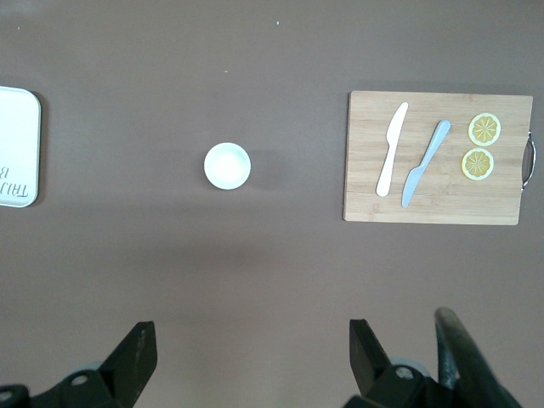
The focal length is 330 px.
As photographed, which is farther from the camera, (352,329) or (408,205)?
(408,205)

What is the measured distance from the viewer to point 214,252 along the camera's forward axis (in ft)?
2.102

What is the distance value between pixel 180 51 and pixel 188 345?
56.9 cm

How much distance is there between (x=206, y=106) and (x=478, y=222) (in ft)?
1.830

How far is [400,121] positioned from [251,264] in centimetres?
38.7

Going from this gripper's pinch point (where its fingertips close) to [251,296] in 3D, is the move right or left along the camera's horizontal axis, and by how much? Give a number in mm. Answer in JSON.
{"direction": "left", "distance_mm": 34}

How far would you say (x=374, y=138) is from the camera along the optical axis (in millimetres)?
600

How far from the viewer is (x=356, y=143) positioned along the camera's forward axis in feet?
1.975

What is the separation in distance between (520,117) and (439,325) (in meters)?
0.655

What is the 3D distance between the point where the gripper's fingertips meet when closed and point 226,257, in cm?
48.7

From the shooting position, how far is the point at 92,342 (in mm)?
664

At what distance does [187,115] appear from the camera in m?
0.611

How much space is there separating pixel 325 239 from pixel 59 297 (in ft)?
1.785

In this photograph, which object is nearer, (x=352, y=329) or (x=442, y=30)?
(x=352, y=329)

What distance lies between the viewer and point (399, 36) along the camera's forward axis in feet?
1.937

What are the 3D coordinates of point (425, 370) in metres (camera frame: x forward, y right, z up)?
(0.655, 0.304, -0.331)

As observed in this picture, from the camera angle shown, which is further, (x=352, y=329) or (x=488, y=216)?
(x=488, y=216)

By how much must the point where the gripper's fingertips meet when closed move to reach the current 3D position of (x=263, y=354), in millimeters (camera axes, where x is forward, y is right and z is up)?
(501, -10, -244)

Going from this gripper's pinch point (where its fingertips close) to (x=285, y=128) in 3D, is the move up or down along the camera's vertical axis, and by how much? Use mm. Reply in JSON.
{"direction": "up", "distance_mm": 202}

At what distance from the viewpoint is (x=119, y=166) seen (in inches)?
24.52

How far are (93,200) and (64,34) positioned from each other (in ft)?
1.005

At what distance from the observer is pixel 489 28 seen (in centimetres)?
58.7

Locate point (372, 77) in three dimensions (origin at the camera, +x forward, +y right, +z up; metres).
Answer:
(0.599, 0.181, 0.234)

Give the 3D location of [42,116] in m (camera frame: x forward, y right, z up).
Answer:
(0.612, -0.434, 0.168)

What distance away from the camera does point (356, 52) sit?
1.949 feet
